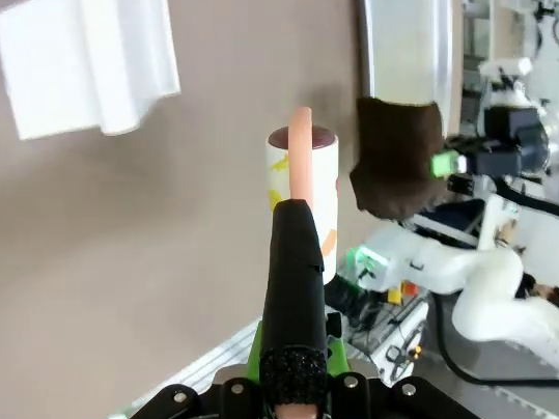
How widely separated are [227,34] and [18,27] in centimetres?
20.6

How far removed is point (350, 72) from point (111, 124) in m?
0.373

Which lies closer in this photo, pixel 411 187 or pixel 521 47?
pixel 411 187

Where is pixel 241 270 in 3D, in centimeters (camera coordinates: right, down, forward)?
(-4.8, 7.7, 47.0)

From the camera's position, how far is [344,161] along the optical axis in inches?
21.78

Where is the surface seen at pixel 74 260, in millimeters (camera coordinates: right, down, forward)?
(-189, 47, 310)

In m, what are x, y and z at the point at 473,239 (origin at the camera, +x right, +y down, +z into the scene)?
(1.108, 0.162, 1.955)

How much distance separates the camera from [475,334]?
68.0cm

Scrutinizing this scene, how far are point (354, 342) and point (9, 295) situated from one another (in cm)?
98.9

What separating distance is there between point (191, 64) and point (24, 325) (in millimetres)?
296

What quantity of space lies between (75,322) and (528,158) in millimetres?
540

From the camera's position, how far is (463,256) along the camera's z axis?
2.665 feet

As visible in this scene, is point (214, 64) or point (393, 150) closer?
point (214, 64)

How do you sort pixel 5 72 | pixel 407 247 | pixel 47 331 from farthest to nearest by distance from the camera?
pixel 407 247 > pixel 47 331 > pixel 5 72

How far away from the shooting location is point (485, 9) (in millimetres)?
1550

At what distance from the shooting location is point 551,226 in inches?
116.40

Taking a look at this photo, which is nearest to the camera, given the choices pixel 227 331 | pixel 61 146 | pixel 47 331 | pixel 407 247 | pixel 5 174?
pixel 5 174

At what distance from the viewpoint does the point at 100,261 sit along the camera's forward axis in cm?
32.9

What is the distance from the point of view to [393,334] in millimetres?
1105

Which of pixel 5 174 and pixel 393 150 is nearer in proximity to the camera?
pixel 5 174

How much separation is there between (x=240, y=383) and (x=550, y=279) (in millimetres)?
4149

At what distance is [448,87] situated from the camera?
27.75 inches

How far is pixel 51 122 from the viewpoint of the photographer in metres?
0.237
